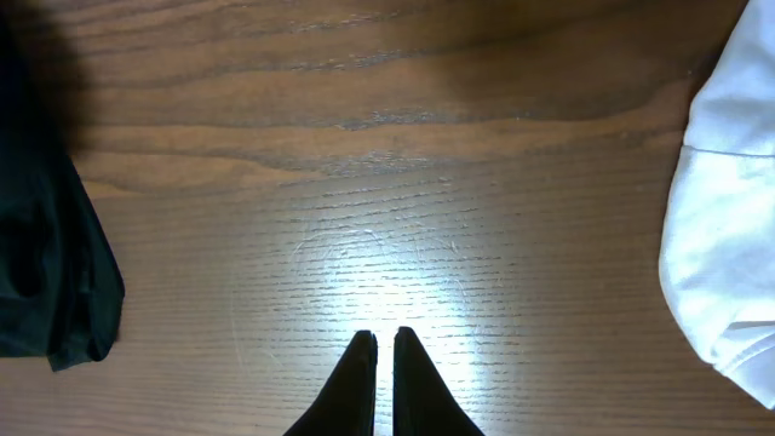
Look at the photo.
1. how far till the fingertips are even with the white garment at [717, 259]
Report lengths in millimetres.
62 mm
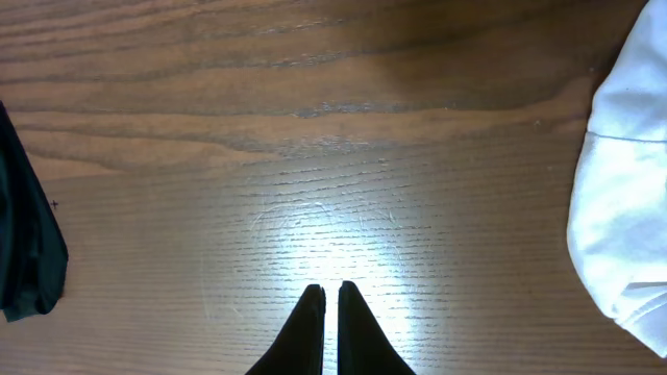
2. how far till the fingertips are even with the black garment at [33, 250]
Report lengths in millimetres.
119 mm
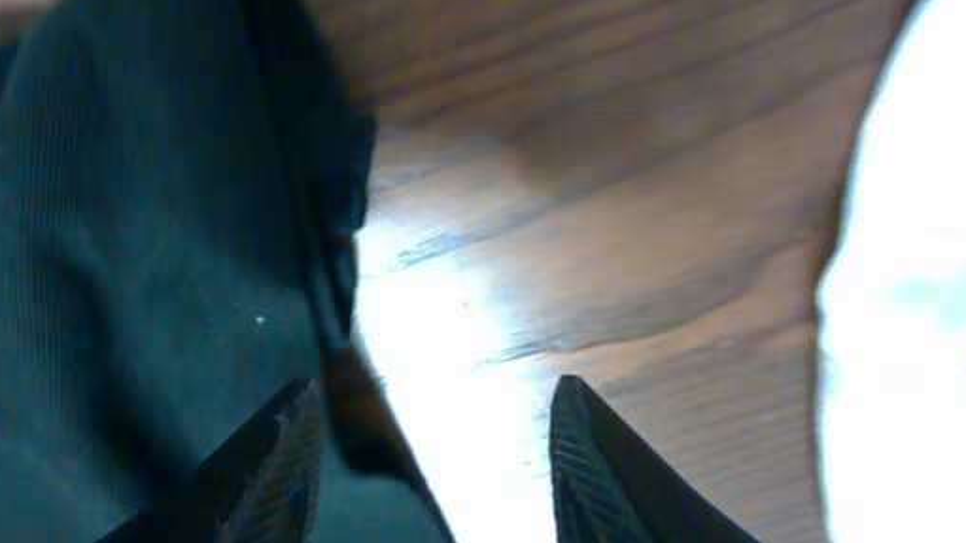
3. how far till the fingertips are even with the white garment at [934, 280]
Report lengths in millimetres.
42 mm
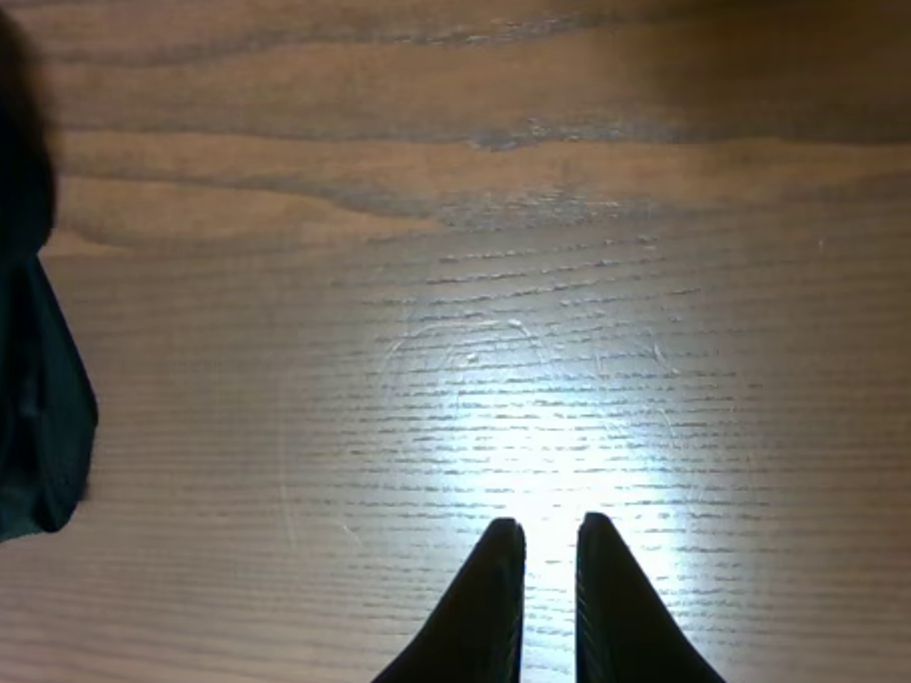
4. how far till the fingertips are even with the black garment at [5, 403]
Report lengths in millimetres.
113 mm
